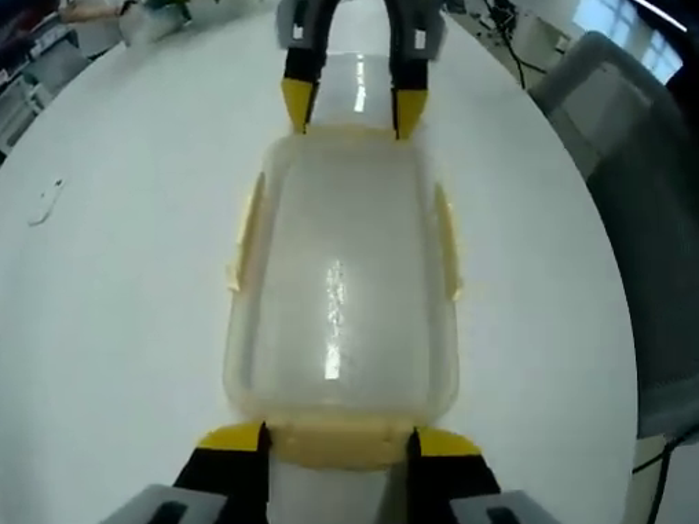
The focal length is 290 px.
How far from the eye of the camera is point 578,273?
167 mm

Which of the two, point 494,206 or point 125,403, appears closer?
point 125,403

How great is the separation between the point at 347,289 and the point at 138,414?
0.142 meters

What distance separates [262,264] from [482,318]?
0.414ft

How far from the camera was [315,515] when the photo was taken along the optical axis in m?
0.100

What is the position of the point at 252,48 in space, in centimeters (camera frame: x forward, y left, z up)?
(32.2, 13.5, 31.6)

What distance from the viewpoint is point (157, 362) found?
131mm

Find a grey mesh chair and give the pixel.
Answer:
(674, 267)

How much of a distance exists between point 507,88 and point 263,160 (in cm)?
33.0

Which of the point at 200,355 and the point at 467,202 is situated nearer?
the point at 200,355

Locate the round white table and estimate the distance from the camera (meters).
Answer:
(110, 295), 0.148 meters

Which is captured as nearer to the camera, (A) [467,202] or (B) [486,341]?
(B) [486,341]

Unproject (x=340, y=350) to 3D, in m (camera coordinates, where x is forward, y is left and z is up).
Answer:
(0.136, 0.004, -0.042)

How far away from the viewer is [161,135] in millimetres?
223

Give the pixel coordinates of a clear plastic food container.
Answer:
(341, 281)

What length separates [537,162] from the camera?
220 mm

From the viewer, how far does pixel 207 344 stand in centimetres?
13.8

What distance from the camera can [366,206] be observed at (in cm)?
17.6

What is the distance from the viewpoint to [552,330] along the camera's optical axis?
0.147 m

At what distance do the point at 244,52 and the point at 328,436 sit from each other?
450 millimetres
